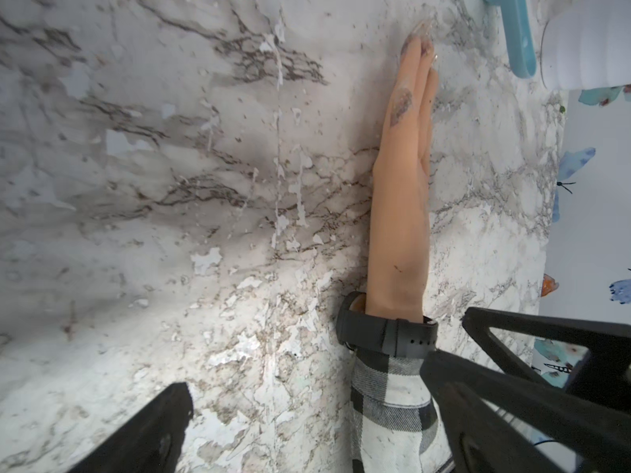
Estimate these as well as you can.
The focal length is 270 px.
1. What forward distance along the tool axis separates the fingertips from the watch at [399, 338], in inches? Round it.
2 inches in the pointing direction.
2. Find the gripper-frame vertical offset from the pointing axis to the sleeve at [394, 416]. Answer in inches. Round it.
Go 3 inches down.
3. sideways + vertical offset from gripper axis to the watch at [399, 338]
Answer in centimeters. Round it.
You'd move 5 centimeters to the right and 4 centimeters down.
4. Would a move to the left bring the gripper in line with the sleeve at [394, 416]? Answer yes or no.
No.
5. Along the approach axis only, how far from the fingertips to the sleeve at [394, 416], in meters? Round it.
0.04 meters from the fingertips.
